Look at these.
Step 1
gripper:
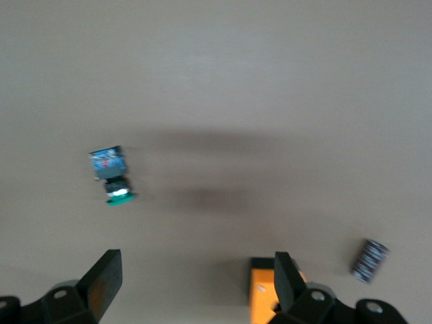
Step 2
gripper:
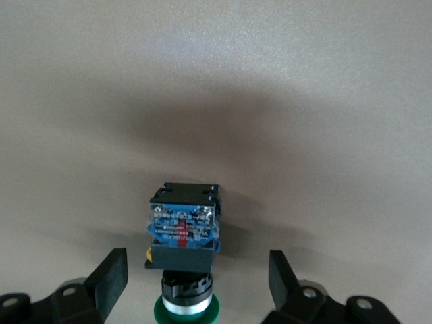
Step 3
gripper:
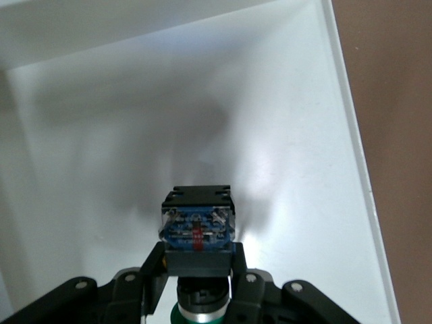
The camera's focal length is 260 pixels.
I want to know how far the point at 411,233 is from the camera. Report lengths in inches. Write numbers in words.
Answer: ten inches
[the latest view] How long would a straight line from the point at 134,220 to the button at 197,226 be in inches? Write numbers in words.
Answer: three inches
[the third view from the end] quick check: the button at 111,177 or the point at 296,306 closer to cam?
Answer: the point at 296,306
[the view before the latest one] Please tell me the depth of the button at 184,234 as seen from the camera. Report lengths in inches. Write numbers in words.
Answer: five inches
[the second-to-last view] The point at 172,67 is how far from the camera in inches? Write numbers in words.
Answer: five inches
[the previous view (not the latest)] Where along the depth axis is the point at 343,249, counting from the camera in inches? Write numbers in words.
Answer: six inches
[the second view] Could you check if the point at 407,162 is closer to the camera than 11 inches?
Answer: yes
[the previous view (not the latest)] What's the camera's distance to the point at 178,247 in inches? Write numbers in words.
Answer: five inches
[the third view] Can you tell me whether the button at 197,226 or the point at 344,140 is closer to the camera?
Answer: the button at 197,226
